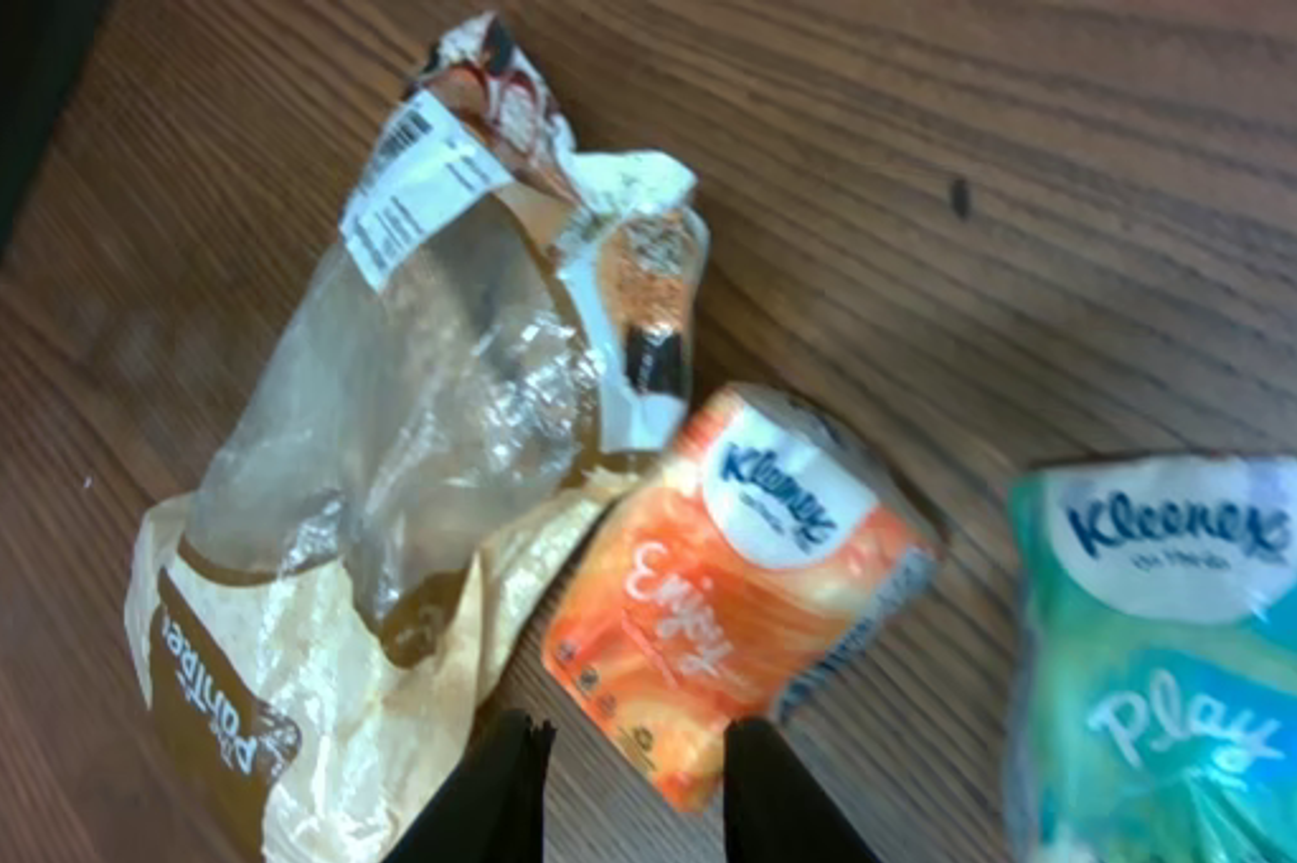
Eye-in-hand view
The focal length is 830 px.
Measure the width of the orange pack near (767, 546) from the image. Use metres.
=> 0.051 m
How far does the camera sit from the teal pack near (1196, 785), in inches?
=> 4.9 in
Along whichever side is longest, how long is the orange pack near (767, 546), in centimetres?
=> 7.7 cm
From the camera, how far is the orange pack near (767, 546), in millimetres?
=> 156 mm
